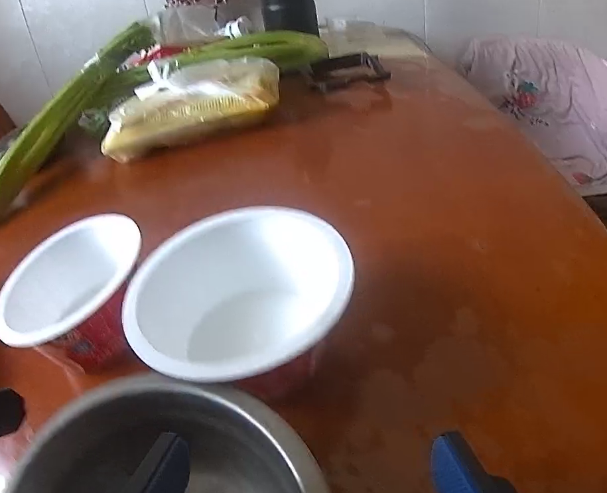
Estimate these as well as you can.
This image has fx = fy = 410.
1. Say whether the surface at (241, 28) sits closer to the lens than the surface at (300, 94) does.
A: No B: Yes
A
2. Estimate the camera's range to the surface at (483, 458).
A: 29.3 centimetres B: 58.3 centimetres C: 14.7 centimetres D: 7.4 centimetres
C
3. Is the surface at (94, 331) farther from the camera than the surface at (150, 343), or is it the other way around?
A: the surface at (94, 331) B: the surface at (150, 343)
A
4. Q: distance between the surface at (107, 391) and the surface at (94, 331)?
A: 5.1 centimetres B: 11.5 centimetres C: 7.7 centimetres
A
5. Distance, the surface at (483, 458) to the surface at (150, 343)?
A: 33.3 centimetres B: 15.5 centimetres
B
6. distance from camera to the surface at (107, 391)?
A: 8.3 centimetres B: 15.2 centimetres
B
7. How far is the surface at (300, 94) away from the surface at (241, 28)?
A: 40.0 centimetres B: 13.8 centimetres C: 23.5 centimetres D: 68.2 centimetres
A
